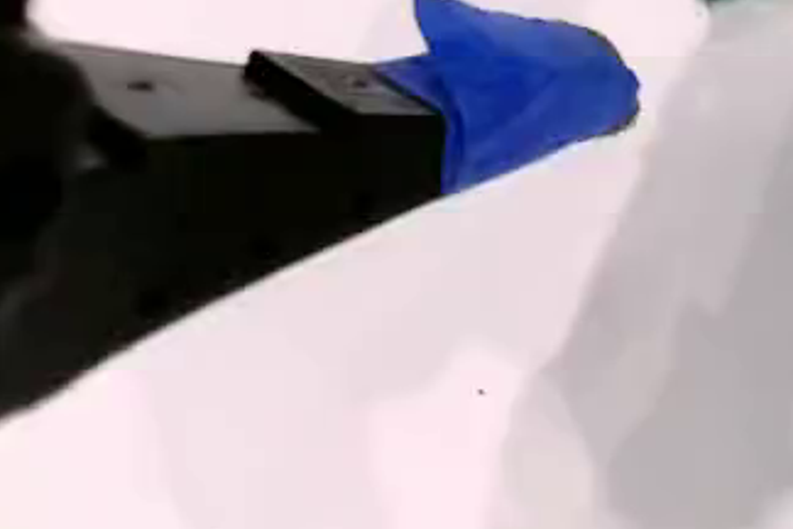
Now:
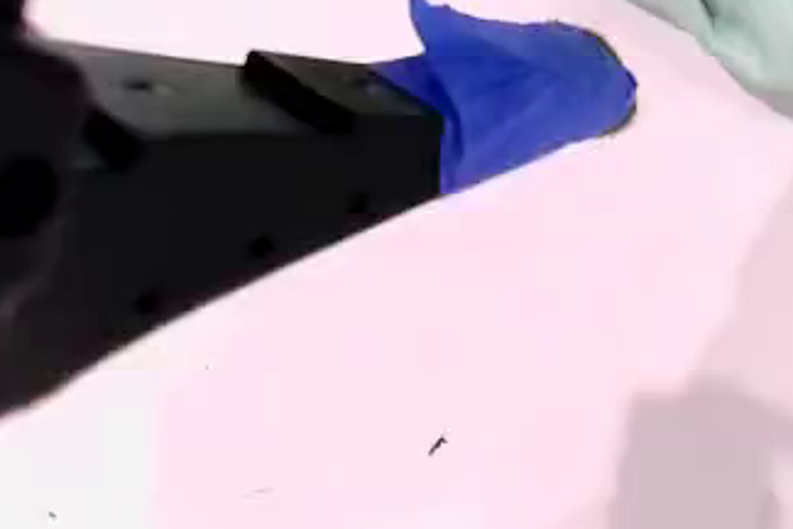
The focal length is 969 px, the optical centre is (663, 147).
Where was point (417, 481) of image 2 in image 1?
out of view
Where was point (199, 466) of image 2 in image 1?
[471, 496]
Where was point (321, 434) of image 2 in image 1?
[698, 481]
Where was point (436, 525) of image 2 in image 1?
out of view
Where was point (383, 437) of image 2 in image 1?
out of view
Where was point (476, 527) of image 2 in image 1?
out of view
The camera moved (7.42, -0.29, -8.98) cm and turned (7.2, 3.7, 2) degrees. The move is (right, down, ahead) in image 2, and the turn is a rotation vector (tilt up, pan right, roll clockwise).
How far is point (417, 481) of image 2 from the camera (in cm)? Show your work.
Same point in image 1: out of view, so can't triangulate
Estimated depth ≈ 20.0 cm
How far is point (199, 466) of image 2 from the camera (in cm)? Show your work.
Same point in image 1: (471, 496)
Lens distortion: small
With the camera's turn undone = (471, 496) rotated by (-7.2, -3.7, -2) degrees = (408, 656)
Disparity in x = 408 − 199 = 209 px
Pixels from centre = 408 − 663 = -255 px
Depth = (focal length × move right − pixels from centre × move ahead) ÷ disparity = (969 × 7.42 − (-255) × (-8.98)) ÷ 209 = (7189.98 − 2289.9) ÷ 209 = 4900.08 ÷ 209 = 23.4 cm
